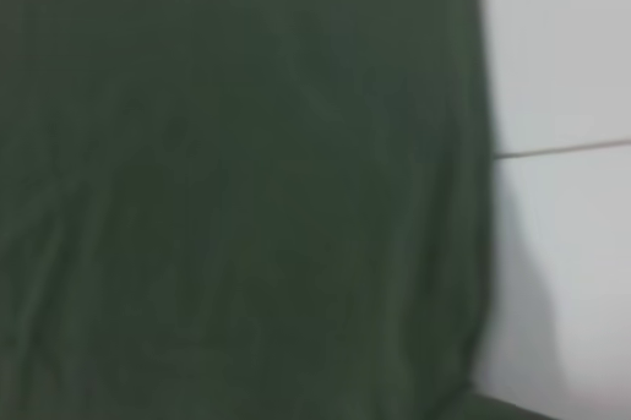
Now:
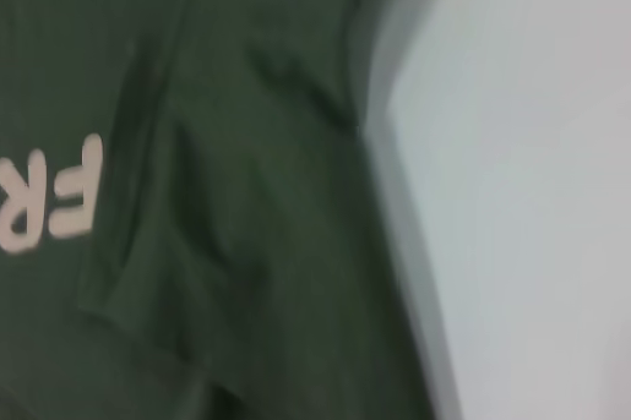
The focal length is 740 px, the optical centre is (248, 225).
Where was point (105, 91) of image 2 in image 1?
out of view
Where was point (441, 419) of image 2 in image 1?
out of view
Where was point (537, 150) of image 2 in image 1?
out of view
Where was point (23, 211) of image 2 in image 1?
out of view
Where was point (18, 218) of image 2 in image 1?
out of view
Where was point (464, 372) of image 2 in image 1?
out of view
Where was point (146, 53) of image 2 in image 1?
out of view
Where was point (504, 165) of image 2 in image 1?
out of view
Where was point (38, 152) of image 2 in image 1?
out of view
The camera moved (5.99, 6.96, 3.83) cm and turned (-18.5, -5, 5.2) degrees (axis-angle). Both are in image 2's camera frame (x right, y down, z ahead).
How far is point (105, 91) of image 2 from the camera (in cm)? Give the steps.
Match in image 1: out of view, so can't triangulate
Estimated depth ≈ 35.6 cm
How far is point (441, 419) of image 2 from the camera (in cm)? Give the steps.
Match in image 1: out of view, so can't triangulate
Estimated depth ≈ 25.2 cm
